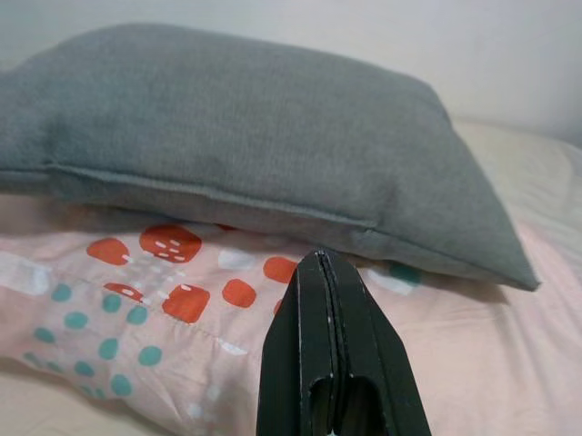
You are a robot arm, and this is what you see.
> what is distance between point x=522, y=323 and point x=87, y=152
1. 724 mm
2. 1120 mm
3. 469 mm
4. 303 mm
4. 303 mm
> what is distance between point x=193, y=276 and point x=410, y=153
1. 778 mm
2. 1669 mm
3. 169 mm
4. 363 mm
3. 169 mm
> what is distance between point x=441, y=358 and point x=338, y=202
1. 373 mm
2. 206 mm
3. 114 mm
3. 114 mm
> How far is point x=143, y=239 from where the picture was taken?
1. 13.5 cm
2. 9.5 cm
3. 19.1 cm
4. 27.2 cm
4. 27.2 cm
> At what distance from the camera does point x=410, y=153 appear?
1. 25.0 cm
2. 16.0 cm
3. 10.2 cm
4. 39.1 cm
1. 25.0 cm
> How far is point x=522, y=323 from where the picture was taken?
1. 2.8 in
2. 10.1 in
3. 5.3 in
2. 10.1 in
